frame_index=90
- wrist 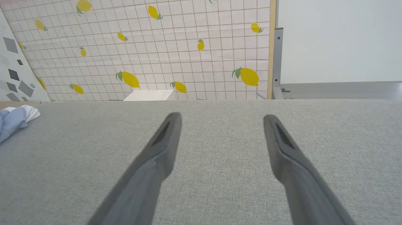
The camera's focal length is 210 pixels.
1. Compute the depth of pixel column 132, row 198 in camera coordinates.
67 millimetres.
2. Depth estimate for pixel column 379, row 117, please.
325 millimetres.
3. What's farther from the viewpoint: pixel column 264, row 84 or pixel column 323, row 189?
Pixel column 264, row 84.
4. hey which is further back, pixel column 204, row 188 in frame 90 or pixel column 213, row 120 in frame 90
Pixel column 213, row 120 in frame 90.
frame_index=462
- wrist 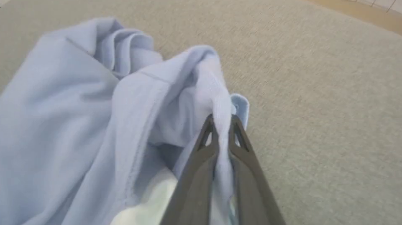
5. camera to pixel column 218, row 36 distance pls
235 millimetres.
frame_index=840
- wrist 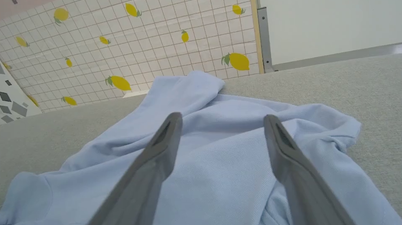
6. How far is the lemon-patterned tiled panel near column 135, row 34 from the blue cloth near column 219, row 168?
848 millimetres.
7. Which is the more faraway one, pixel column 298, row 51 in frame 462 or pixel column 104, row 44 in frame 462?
Pixel column 298, row 51 in frame 462.
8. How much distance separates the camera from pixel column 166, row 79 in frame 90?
1005 millimetres.
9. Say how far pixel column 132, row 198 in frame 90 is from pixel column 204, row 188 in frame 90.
198 millimetres.
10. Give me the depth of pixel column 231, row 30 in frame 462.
238 millimetres.
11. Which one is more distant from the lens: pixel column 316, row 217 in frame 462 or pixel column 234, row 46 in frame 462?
Pixel column 234, row 46 in frame 462.
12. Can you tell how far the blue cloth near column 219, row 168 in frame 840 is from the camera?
182 millimetres.
